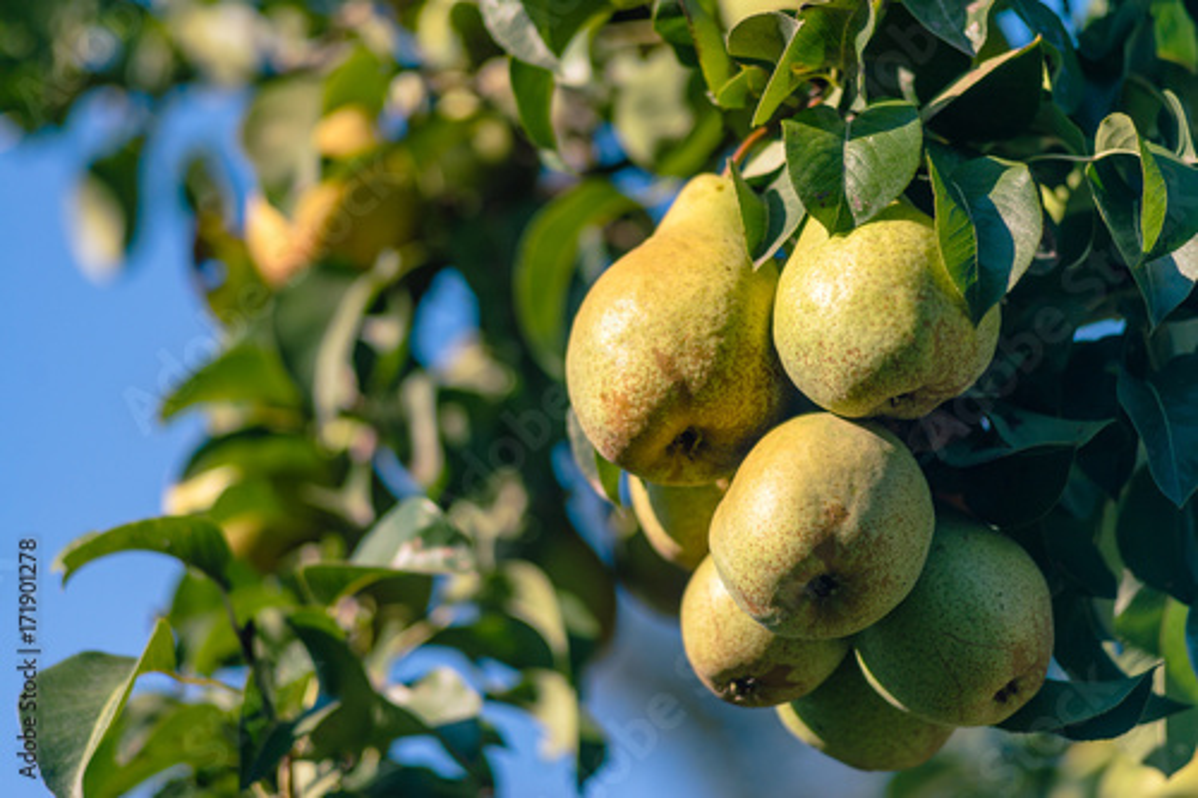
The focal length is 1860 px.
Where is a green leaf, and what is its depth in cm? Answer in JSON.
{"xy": [557, 264], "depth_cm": 76.6}
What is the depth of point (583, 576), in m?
0.821
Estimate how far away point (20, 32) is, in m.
0.958
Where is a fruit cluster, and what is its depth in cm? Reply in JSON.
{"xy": [811, 482], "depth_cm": 51.3}
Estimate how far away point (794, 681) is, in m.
0.548
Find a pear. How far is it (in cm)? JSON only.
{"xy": [679, 346], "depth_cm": 53.2}
